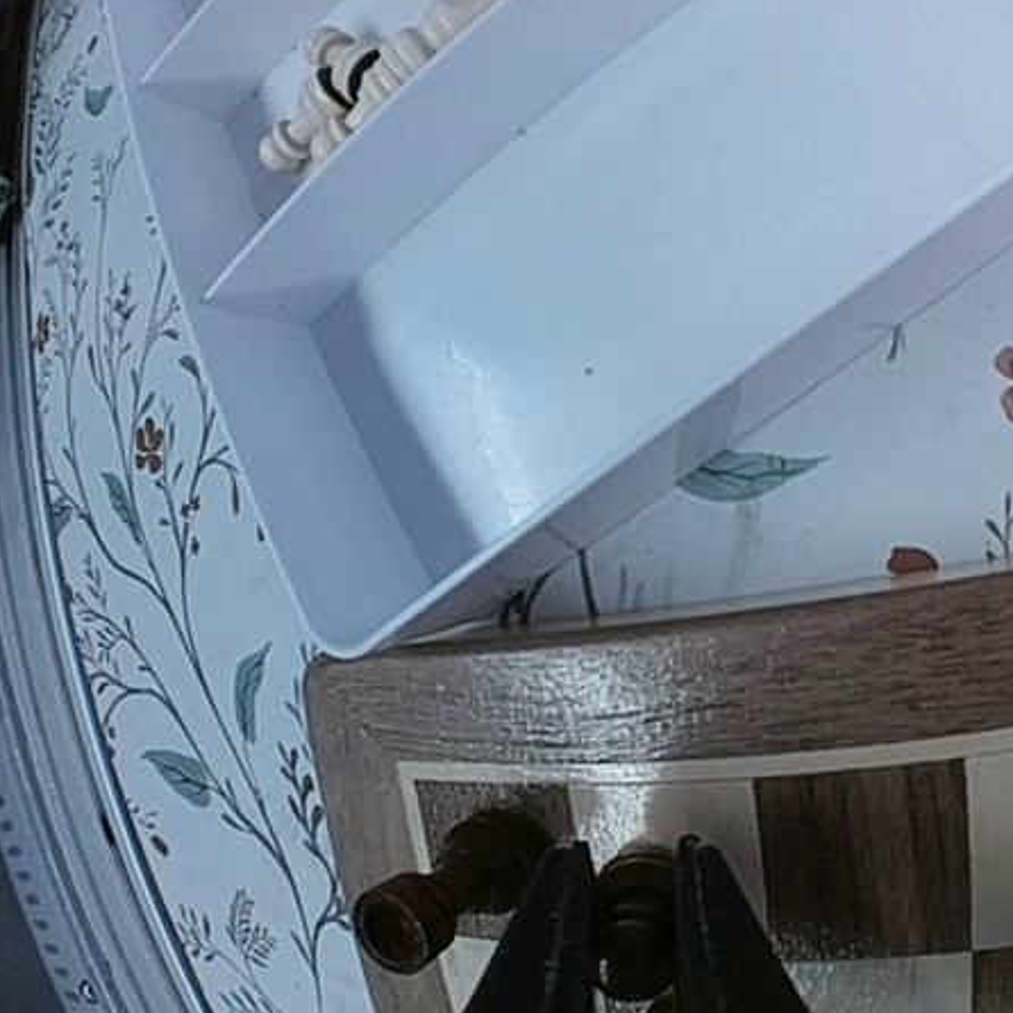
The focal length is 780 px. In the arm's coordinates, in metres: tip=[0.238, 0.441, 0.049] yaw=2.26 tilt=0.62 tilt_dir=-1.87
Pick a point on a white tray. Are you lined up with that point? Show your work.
White tray: pixel (584, 257)
Where the gripper would land if lowered vertically: (631, 877)
Error right in the picture ≈ -0.021 m
Error up in the picture ≈ 0.097 m
Picture right, in the arm's axes = (cos(yaw), sin(yaw)) = (cos(2.26), sin(2.26)) = (-0.636, 0.772)
Picture up, in the arm's axes = (-sin(yaw), cos(yaw)) = (-0.772, -0.636)
Move = error right × picture right + error up × picture up = -0.021 × (-0.636, 0.772) + 0.097 × (-0.772, -0.636) = (-0.062, -0.078) m
Goal = tip + move = (0.238, 0.441) + (-0.062, -0.078) = (0.176, 0.363) m
Distance to move = √((-0.062)² + (-0.078)²) = 0.100 m
Lined up (within 0.02 m)? 0.100 ≥ 0.02, so no
